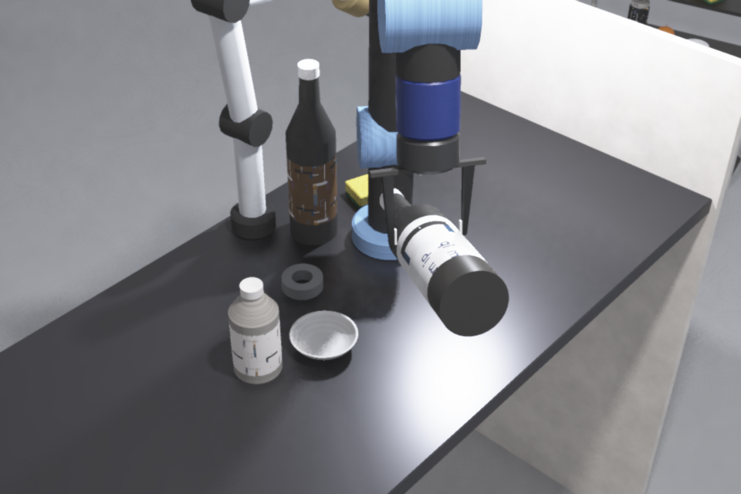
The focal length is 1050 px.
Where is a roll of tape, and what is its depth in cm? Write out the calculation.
Location: (303, 288)
Edge pixels: (282, 282), (323, 282)
Apparent size = 323 - 282 = 41 px
Real size: about 6.1 cm
Distance = focal length * real size / apparent size = 1050 * 6.1 / 41 = 156.2 cm
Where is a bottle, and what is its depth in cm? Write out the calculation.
Location: (311, 164)
Edge pixels: (287, 153), (336, 151)
Apparent size = sqrt((336 - 287)^2 + (153 - 151)^2) = 49 px
Real size: about 7.4 cm
Distance = focal length * real size / apparent size = 1050 * 7.4 / 49 = 158.6 cm
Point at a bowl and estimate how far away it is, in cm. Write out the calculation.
Location: (323, 335)
Edge pixels: (289, 335), (357, 335)
Apparent size = 357 - 289 = 68 px
Real size: about 9.6 cm
Distance = focal length * real size / apparent size = 1050 * 9.6 / 68 = 148.2 cm
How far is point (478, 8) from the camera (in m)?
1.056
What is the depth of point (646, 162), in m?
1.830
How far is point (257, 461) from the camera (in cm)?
132.2
